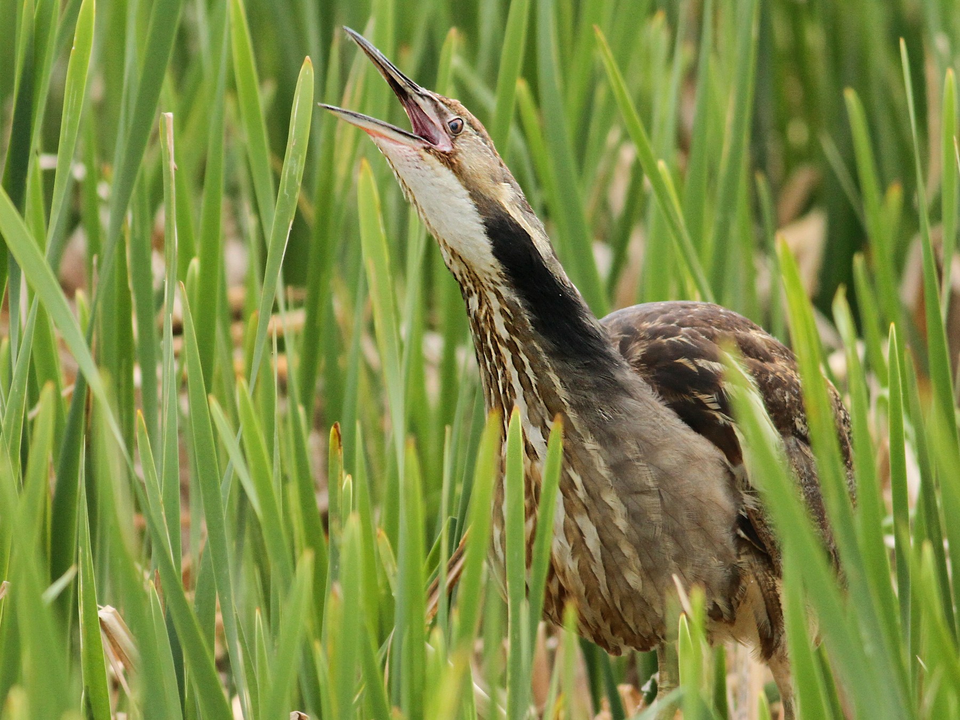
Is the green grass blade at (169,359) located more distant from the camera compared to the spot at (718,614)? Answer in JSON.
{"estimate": false}
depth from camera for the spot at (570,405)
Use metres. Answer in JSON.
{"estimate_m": 1.52}
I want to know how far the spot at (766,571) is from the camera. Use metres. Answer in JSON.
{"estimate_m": 1.59}
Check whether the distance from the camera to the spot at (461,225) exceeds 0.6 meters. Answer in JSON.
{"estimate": true}
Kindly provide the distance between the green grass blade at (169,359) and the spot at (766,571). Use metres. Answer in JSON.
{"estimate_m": 0.58}
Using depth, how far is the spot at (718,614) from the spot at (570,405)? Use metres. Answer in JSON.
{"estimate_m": 0.23}
